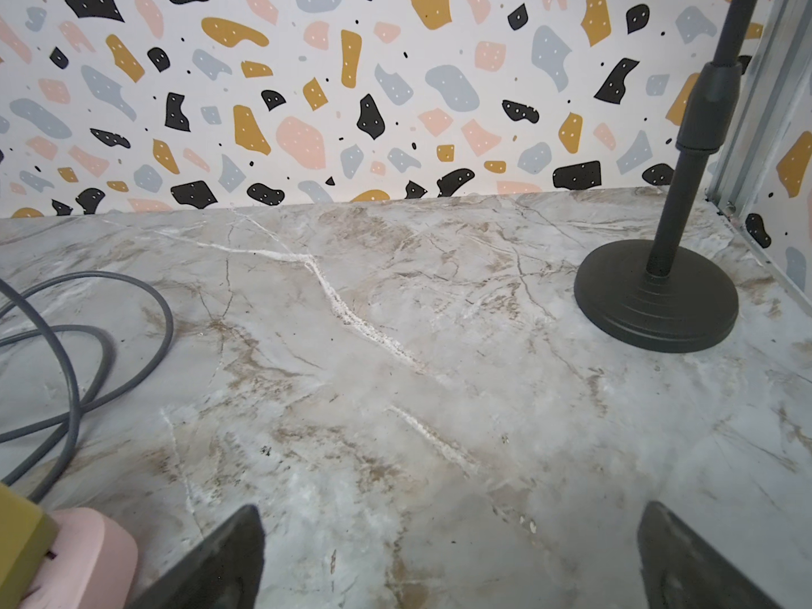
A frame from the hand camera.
Quick one: depth of the black stand at [655, 292], in m? -> 0.277 m
If the gripper moves 0.012 m in the direction it points, is it still short of the pink power strip at [80, 583], or not? Answer yes or no. -> yes
Gripper needs to go left or right to reach the pink power strip at [80, 583]? -> left
which way to nudge the arm for the black stand at [655, 292], left or right -> right
